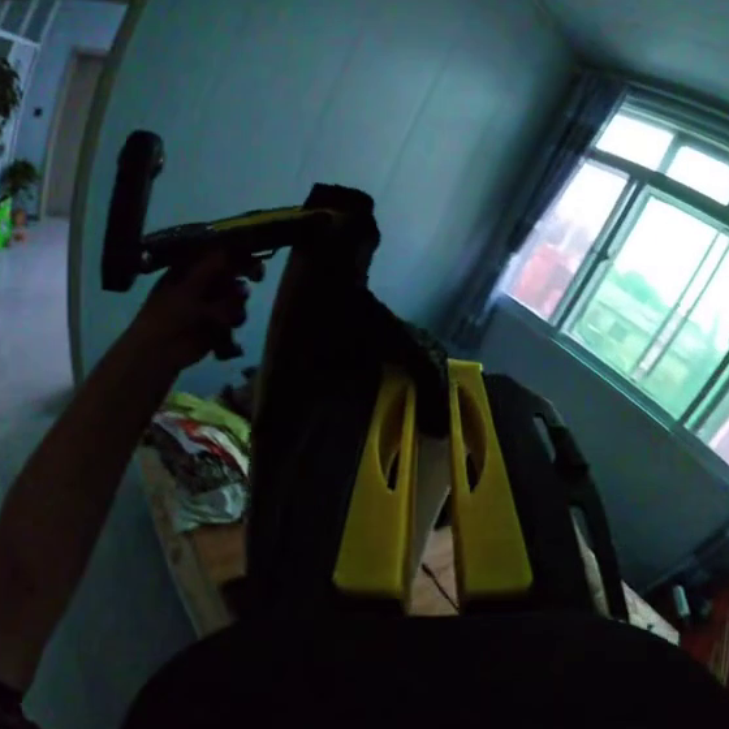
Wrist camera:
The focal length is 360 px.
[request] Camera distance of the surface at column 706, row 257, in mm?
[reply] About 1731 mm
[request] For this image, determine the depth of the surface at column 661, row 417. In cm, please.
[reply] About 188.3 cm
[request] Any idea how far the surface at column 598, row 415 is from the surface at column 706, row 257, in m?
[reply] About 1.427 m
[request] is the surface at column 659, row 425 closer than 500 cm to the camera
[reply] Yes
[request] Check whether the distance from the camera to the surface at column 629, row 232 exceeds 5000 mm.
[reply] No
